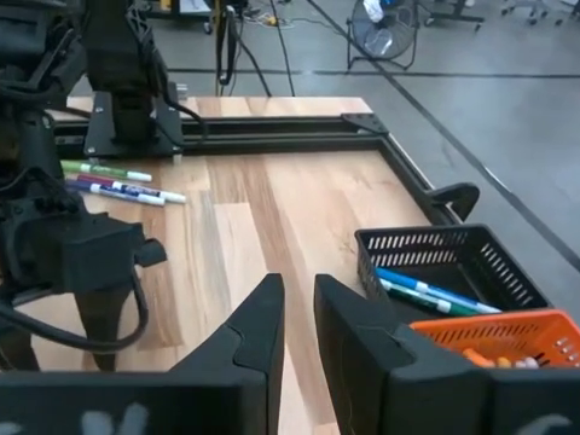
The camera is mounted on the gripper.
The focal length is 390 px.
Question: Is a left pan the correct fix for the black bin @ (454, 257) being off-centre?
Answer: no

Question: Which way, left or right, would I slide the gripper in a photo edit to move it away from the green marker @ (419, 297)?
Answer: left

